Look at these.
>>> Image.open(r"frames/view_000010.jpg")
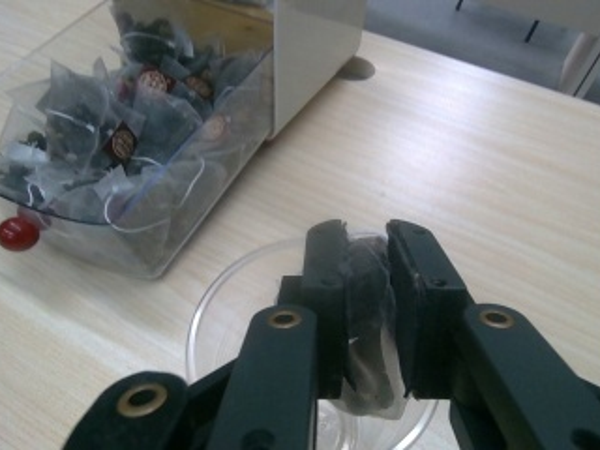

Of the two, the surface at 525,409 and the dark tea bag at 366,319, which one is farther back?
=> the dark tea bag at 366,319
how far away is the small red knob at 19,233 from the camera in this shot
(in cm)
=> approx. 20.5 cm
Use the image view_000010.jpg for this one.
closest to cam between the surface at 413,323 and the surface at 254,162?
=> the surface at 413,323
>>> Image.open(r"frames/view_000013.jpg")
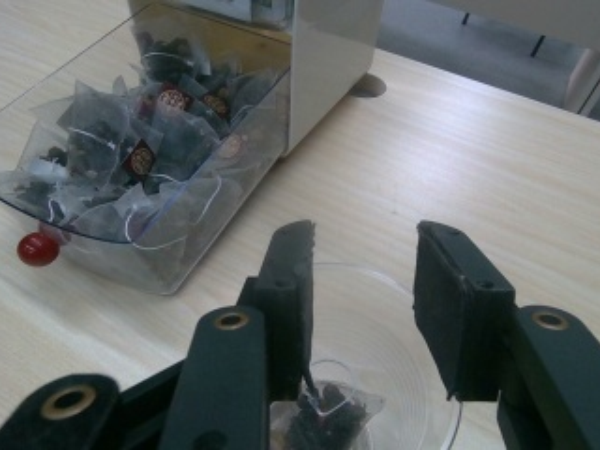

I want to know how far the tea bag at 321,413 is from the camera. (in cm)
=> approx. 16.7 cm
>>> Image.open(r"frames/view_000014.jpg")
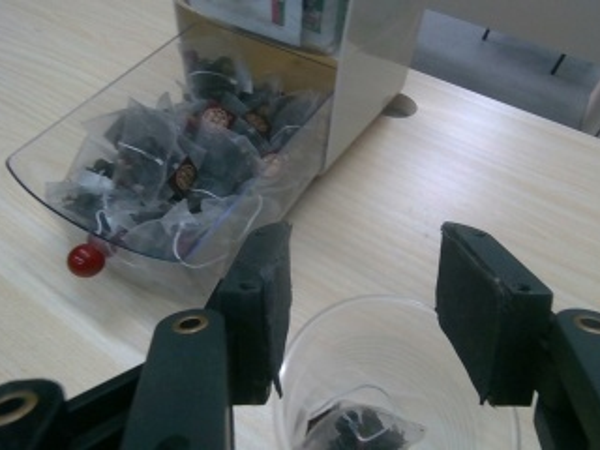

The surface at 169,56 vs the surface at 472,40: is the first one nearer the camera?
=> yes
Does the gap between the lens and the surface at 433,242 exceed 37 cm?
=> no
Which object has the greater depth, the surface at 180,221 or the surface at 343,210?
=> the surface at 343,210
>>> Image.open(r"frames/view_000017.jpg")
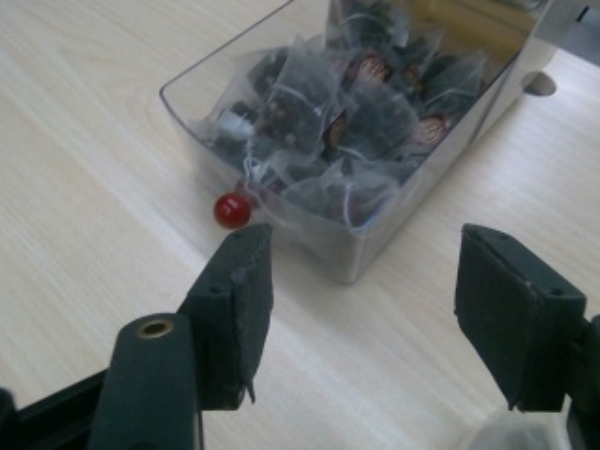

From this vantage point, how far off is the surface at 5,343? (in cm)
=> approx. 18.4 cm
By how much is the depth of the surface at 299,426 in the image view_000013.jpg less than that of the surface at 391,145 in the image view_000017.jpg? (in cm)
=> 4.9 cm
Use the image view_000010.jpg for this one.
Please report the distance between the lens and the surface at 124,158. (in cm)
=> approx. 23.7 cm
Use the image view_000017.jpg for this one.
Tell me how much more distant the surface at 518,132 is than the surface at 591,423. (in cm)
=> approx. 23.3 cm
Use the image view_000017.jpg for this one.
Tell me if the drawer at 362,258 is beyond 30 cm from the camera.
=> no
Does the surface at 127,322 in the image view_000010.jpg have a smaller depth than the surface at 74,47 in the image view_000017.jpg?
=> yes
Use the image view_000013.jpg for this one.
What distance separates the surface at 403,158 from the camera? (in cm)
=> approx. 32.1 cm
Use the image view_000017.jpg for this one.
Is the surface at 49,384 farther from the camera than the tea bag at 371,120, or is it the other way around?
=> the tea bag at 371,120
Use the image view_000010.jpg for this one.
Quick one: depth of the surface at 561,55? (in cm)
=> approx. 175.6 cm
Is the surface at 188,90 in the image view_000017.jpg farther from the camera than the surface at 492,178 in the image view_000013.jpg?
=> no
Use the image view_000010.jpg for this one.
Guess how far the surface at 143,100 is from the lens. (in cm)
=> approx. 24.5 cm
